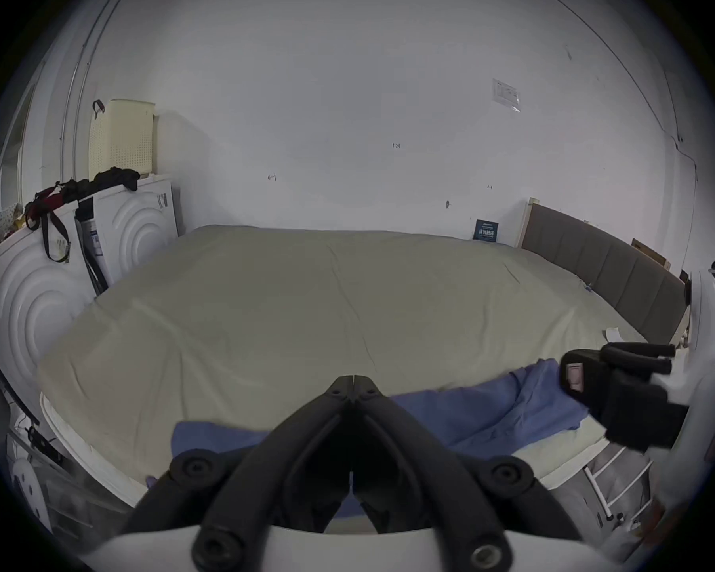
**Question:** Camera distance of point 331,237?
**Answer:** 97.8 cm

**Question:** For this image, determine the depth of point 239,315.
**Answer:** 44.9 cm

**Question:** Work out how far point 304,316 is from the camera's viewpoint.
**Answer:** 47.1 cm

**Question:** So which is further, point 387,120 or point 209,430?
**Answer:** point 387,120

